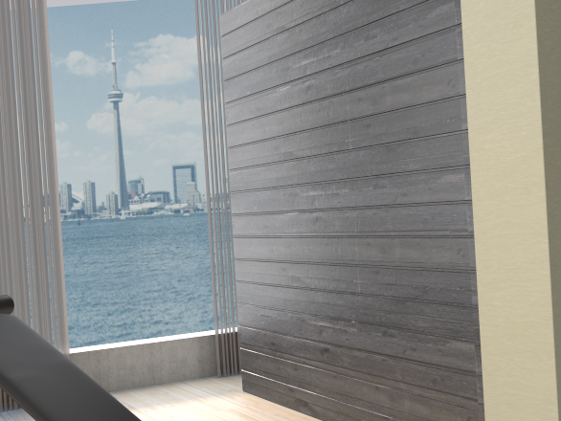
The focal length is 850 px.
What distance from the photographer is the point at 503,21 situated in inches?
64.8

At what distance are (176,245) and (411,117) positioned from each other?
31225 millimetres

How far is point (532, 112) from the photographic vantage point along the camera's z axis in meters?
1.59

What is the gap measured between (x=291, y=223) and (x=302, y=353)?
65 cm

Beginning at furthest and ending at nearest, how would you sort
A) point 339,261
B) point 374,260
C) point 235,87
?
point 235,87, point 339,261, point 374,260

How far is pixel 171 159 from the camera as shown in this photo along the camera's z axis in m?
34.1

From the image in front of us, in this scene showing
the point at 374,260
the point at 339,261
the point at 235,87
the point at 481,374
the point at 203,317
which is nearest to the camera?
the point at 481,374

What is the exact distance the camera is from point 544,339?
5.23 ft

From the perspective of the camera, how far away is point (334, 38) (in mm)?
3794

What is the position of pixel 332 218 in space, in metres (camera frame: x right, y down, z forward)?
(0.24, 0.04, 3.88)

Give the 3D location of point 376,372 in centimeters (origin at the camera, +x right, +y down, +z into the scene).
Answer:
(41, 69, 364)

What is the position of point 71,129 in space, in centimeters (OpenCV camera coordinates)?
(-849, -328, 3425)

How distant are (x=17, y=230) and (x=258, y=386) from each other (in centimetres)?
161

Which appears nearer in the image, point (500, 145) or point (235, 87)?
point (500, 145)

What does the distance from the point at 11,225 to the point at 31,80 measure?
2.70 ft

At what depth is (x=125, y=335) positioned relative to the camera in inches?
1347

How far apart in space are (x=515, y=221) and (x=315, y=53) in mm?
2426

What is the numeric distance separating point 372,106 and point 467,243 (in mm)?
781

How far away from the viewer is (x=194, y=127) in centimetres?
3410

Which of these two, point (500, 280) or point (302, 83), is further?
point (302, 83)

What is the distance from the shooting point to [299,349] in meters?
4.22

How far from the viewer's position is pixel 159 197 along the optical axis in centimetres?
3415
